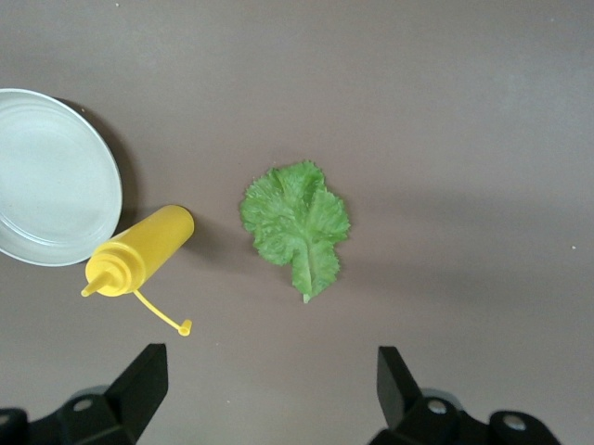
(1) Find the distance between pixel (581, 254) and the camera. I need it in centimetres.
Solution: Approx. 42.0cm
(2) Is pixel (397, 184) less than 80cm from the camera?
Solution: Yep
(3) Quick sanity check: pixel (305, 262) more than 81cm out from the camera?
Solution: Nope
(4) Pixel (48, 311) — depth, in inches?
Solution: Approx. 18.7in
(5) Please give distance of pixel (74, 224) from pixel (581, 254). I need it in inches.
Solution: Approx. 23.9in
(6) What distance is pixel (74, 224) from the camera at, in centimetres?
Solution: Approx. 43.1cm
